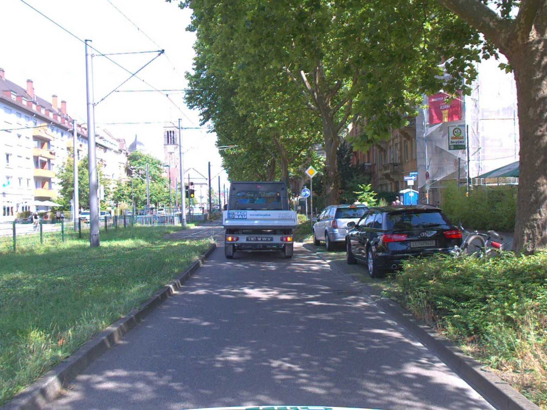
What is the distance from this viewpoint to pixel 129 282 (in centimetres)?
1086

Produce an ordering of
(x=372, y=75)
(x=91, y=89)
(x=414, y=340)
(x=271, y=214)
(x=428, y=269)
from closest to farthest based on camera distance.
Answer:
(x=414, y=340) < (x=428, y=269) < (x=372, y=75) < (x=271, y=214) < (x=91, y=89)

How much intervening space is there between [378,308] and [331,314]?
3.11 ft

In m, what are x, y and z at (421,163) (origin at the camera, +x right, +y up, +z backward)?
(11.32, 3.06, -42.54)

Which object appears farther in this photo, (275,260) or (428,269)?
(275,260)

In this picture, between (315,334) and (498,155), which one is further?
(498,155)

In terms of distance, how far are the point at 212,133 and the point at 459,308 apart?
4529 centimetres

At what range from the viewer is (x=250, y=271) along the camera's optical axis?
13.6 metres

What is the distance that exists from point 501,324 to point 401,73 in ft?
22.5

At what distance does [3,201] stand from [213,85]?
41.8m

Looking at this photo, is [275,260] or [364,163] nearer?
[275,260]

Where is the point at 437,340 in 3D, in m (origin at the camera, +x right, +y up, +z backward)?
(1.78, -1.41, -6.05)

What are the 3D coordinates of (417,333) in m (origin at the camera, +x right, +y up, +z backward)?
(1.74, -1.49, -6.76)

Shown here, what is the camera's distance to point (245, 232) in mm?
17595

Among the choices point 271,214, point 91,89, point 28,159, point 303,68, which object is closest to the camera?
point 303,68

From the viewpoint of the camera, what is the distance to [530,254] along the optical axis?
25.0ft

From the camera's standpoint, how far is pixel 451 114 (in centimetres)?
4059

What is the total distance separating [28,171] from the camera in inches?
3102

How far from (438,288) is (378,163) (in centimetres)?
5822

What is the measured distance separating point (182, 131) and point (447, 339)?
36.2 meters

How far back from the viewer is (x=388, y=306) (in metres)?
8.43

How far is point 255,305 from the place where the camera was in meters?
8.70

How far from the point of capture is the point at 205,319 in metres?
7.73
